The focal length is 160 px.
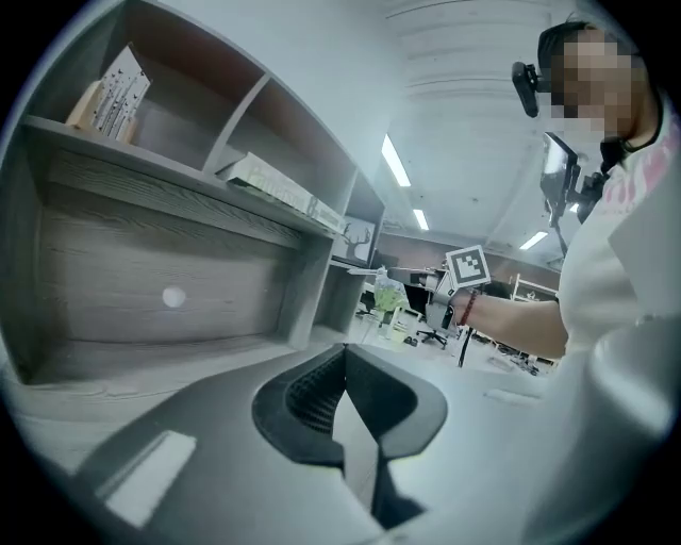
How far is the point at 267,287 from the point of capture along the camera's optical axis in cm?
43.5

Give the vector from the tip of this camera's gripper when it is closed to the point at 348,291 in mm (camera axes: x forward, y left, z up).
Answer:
(547, -14, -46)

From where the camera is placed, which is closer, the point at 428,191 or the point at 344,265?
the point at 344,265

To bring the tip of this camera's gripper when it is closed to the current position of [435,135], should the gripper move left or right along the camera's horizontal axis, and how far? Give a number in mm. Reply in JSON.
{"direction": "right", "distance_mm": 1179}

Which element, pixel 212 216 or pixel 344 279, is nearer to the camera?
pixel 212 216

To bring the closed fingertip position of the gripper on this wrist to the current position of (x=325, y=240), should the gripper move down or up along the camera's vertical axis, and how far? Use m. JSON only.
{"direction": "up", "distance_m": 0.126}

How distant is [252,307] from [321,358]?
40.4 centimetres

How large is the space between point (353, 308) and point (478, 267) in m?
0.481

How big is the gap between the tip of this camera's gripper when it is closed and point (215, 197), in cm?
32.8

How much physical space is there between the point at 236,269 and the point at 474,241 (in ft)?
18.447

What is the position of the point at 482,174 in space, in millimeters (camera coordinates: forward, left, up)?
(1794, -2133, 1428)

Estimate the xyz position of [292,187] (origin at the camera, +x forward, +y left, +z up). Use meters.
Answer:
(0.224, 0.078, 0.121)

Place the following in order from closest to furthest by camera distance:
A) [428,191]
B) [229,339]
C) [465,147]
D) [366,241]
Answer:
[229,339] < [366,241] < [465,147] < [428,191]

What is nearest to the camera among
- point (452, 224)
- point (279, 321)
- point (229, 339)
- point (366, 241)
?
point (229, 339)

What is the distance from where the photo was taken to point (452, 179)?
2.241m

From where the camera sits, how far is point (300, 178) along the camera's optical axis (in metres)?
0.420

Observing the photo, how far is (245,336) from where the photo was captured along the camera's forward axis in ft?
1.298

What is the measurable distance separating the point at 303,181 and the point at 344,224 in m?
0.202

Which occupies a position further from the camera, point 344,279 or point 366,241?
point 344,279

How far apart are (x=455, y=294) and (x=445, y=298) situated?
0.024 metres

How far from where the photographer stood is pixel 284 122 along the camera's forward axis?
0.271 metres

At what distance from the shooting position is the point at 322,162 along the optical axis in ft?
1.335

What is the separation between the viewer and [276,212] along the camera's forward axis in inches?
10.83

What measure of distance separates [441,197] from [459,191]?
0.457 m

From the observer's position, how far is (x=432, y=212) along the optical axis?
3602mm

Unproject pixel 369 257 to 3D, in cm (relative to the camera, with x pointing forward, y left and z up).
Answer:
(57.4, -9.6, 3.6)

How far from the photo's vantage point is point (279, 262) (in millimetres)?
445
